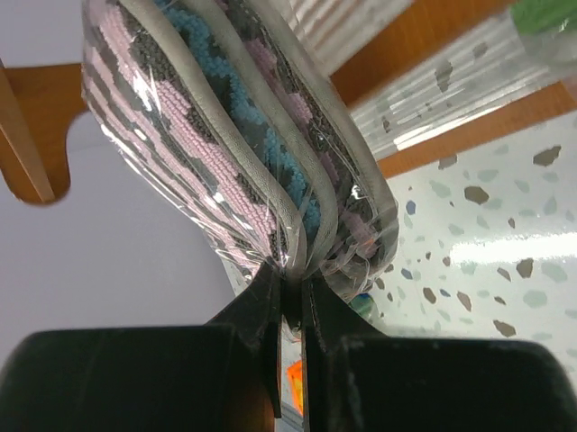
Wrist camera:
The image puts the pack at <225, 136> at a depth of 111 mm.
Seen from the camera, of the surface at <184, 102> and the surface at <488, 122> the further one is the surface at <488, 122>.
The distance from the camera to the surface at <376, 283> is 442 mm.
